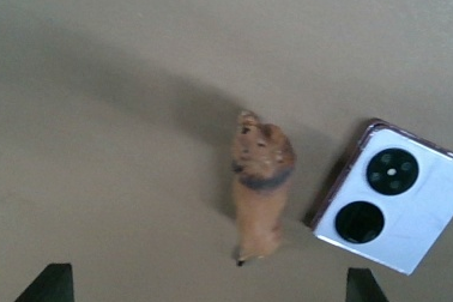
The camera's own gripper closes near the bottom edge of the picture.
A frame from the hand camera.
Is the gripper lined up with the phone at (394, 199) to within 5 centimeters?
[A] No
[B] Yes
A
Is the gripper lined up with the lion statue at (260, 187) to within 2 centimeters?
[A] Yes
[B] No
B
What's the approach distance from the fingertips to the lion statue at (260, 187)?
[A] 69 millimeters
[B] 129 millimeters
A
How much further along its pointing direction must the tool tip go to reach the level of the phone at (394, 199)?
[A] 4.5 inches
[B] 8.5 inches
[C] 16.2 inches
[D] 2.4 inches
A
